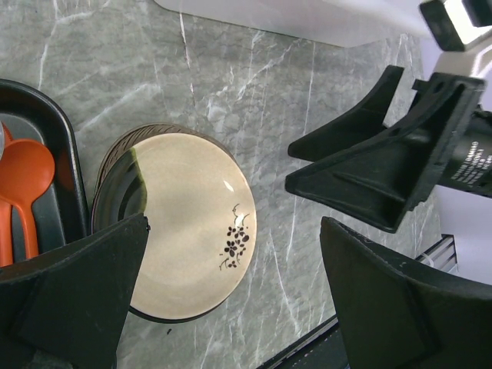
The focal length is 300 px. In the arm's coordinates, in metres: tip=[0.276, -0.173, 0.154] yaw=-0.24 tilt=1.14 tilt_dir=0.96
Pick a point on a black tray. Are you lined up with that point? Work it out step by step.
Black tray: at (31, 115)
Going straight down, the gripper lands at: (135, 221)
Error right in the picture ≈ -0.082 m
Error up in the picture ≈ 0.071 m
Picture right, in the arm's axes = (cos(yaw), sin(yaw)) = (cos(-0.24), sin(-0.24)) = (0.971, -0.238)
Picture up, in the arm's axes = (-sin(yaw), cos(yaw)) = (0.238, 0.971)
Move = error right * picture right + error up * picture up = -0.082 * (0.971, -0.238) + 0.071 * (0.238, 0.971) = (-0.063, 0.088) m
Goal = tip + move = (0.276, -0.173) + (-0.063, 0.088) = (0.213, -0.085) m
Length of the move = sqrt((-0.063)^2 + 0.088^2) = 0.108 m
Lined up (within 0.02 m)? 0.108 >= 0.02, so no
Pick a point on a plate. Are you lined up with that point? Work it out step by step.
Plate: at (178, 178)
Going straight down, the gripper lands at: (135, 221)
Error right in the picture ≈ 0.028 m
Error up in the picture ≈ 0.038 m
Picture right, in the arm's axes = (cos(yaw), sin(yaw)) = (cos(-0.24), sin(-0.24)) = (0.971, -0.238)
Picture up, in the arm's axes = (-sin(yaw), cos(yaw)) = (0.238, 0.971)
Move = error right * picture right + error up * picture up = 0.028 * (0.971, -0.238) + 0.038 * (0.238, 0.971) = (0.036, 0.030) m
Goal = tip + move = (0.276, -0.173) + (0.036, 0.030) = (0.312, -0.143) m
Length of the move = sqrt(0.036^2 + 0.030^2) = 0.047 m
Lined up (within 0.02 m)? 0.047 >= 0.02, so no
